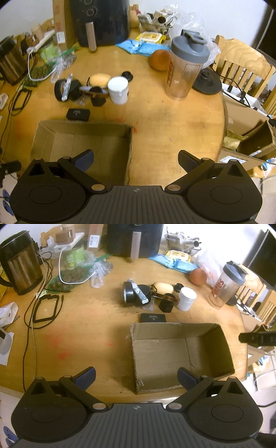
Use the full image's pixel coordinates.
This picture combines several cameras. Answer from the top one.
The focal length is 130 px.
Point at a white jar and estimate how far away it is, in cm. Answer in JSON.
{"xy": [118, 91], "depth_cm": 31.3}
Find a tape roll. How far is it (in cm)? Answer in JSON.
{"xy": [60, 90], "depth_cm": 32.0}
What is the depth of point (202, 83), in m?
0.385
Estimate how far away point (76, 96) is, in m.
0.347
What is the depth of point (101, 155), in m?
0.290
